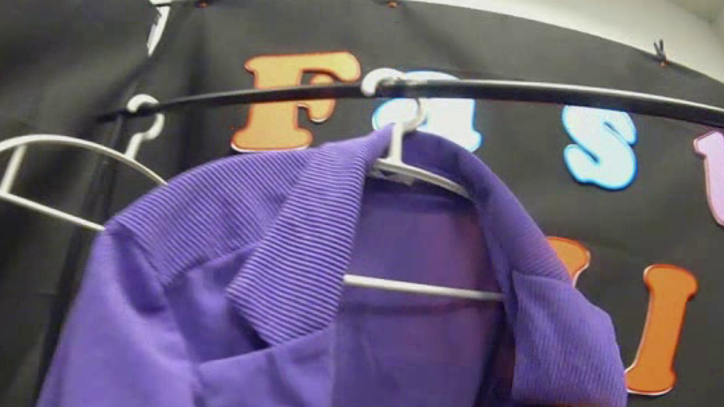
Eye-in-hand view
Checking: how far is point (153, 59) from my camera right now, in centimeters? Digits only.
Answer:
105.1
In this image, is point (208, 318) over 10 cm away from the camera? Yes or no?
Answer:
yes
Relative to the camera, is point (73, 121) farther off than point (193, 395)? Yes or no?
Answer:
yes
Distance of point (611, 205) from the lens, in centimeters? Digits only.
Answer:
82.3
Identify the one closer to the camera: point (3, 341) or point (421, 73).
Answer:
point (3, 341)
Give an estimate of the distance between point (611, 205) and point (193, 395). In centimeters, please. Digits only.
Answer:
89.7
